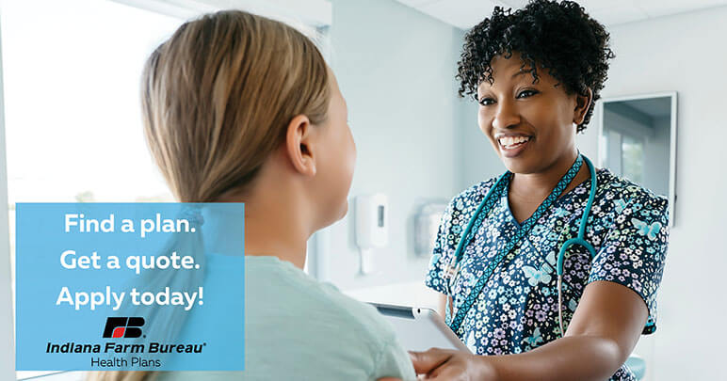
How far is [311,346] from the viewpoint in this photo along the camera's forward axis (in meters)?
0.48

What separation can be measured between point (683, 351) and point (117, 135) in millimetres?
2615

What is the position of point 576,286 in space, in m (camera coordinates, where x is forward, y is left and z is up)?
(1.01, -0.40, -0.18)

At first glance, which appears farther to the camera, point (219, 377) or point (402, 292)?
point (402, 292)

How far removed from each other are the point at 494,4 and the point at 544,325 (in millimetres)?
1939

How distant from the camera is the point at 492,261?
1.12 m

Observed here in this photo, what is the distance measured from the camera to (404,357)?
1.75 feet

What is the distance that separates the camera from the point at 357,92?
2.40 metres

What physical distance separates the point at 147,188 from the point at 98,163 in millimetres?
193

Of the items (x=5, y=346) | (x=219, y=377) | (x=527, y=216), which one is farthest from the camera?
(x=5, y=346)

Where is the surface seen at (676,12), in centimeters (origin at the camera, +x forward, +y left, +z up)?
(249, -146, 83)

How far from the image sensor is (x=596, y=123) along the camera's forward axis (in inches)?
107

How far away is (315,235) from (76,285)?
0.95 m

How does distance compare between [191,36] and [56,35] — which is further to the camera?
[56,35]

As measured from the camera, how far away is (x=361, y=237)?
2.40 m

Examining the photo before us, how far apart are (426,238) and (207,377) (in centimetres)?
235

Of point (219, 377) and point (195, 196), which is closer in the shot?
point (219, 377)

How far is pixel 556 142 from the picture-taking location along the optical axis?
1.08 metres

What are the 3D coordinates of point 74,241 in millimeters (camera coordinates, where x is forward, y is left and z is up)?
(1631, 881, -155)

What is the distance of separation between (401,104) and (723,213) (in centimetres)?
154

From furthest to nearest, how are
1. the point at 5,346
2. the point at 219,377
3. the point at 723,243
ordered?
the point at 723,243 > the point at 5,346 > the point at 219,377

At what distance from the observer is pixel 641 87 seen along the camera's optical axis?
2.59 metres

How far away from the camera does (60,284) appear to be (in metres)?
1.60
